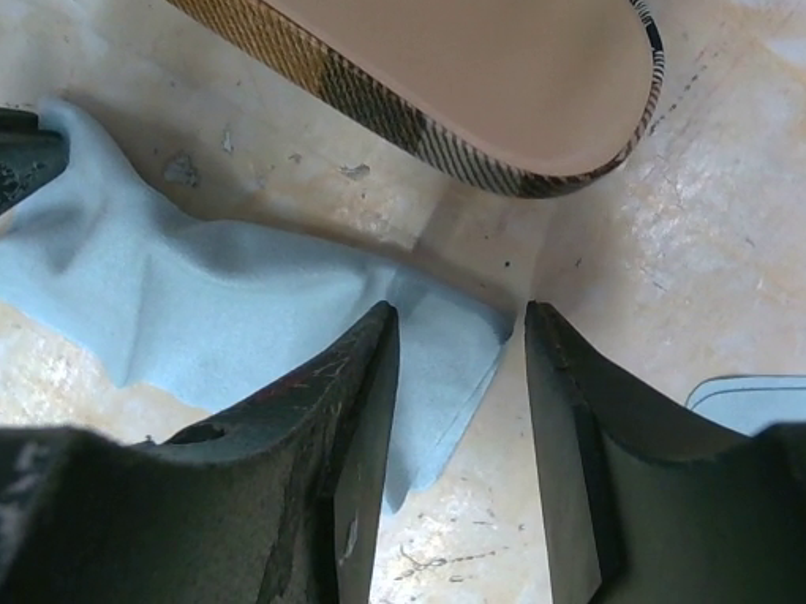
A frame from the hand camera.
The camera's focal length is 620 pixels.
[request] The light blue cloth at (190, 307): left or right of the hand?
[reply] left
